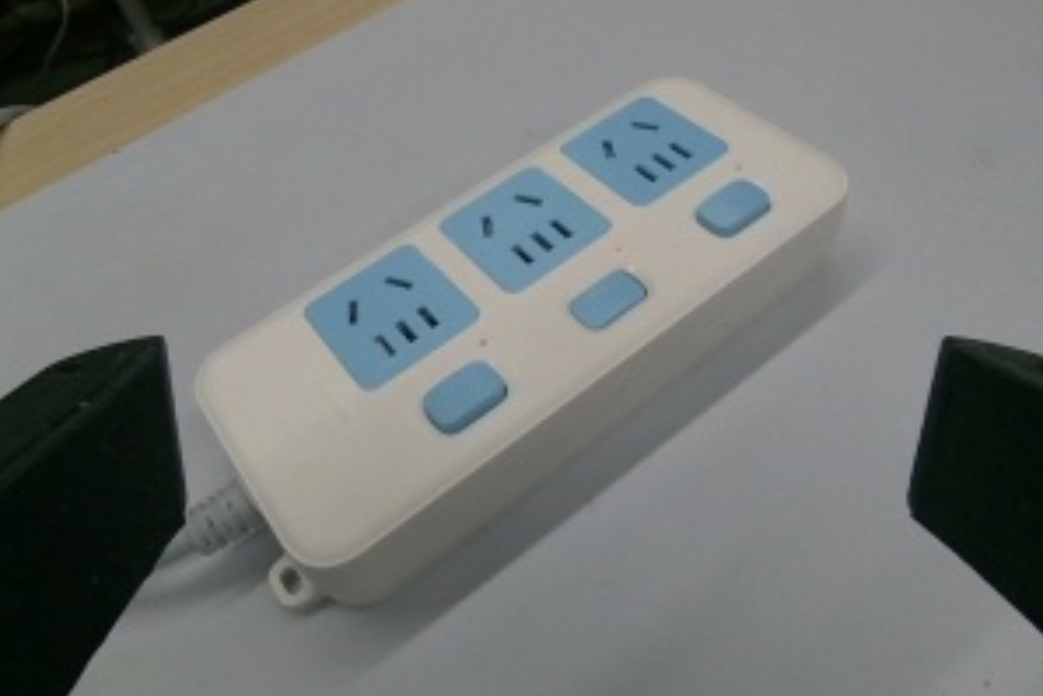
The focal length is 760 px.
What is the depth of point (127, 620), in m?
0.183
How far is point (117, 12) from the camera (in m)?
1.339
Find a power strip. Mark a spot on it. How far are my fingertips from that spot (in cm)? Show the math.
Where the fingertips would meet: at (558, 370), depth ~ 11.2 cm
Power strip: at (519, 320), depth ~ 18.0 cm
Ahead = object depth - fingertip depth = 18.0 - 11.2 = 6.8 cm
Right of the fingertips ~ -0.3 cm
Down from the fingertips ~ -1.1 cm
Straight-line distance = sqrt(ahead**2 + right**2 + down**2) = sqrt(6.8**2 + (-0.3)**2 + (-1.1)**2) = 6.9 cm
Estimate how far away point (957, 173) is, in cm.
22.4
